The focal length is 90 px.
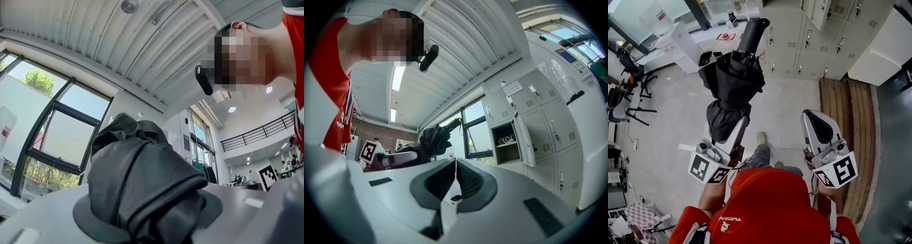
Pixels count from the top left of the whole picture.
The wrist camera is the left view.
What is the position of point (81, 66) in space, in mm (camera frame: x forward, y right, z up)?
(1372, -1292, 1071)

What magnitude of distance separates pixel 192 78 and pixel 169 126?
1263mm

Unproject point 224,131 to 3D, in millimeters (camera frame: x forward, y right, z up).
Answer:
(6118, 5552, -589)

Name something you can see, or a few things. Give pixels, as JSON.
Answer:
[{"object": "dark cloth", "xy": [139, 179]}]

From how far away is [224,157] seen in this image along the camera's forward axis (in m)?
5.29

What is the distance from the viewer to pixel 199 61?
152.0 centimetres

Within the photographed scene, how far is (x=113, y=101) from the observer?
1559 mm

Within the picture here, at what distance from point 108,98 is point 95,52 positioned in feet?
3.16

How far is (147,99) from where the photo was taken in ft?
6.83

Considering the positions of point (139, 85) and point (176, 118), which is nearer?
point (139, 85)

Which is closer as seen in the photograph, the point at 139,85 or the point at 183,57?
the point at 183,57

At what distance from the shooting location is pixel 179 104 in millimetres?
2120

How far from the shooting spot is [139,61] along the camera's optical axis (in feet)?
5.28

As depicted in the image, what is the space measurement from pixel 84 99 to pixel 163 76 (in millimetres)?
1635

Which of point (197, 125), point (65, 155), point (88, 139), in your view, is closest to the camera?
point (65, 155)

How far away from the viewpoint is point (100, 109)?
1.69 meters

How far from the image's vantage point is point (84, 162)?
1.10 m

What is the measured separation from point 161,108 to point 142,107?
0.49 meters
